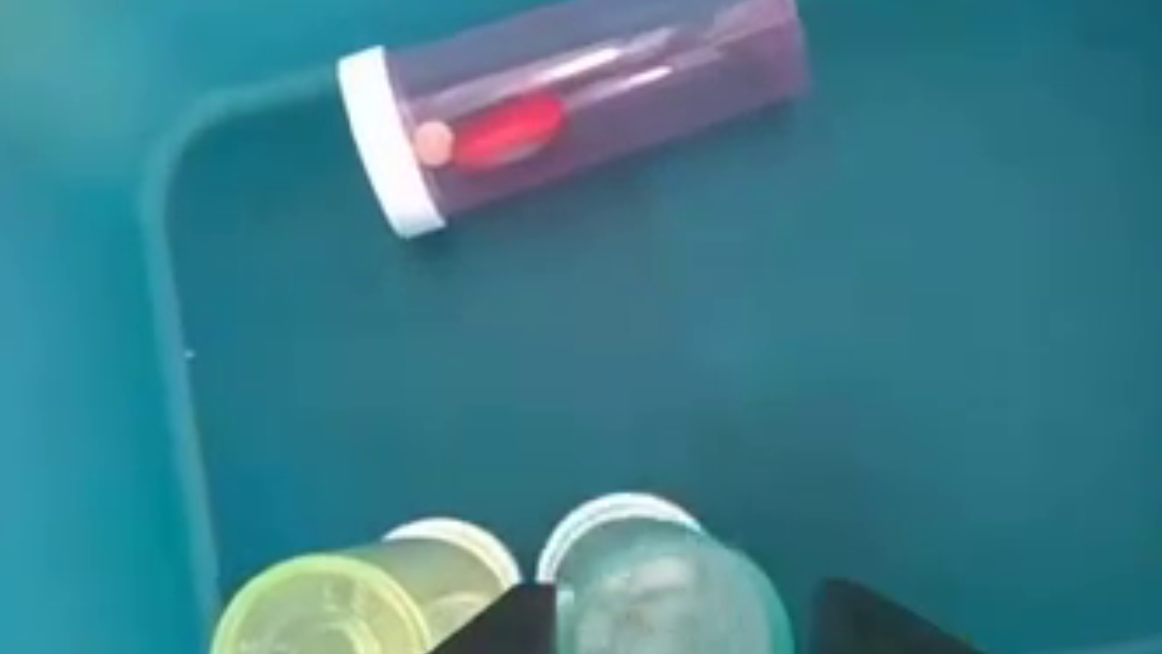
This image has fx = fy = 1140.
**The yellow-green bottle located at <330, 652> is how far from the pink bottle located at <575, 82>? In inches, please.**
3.5

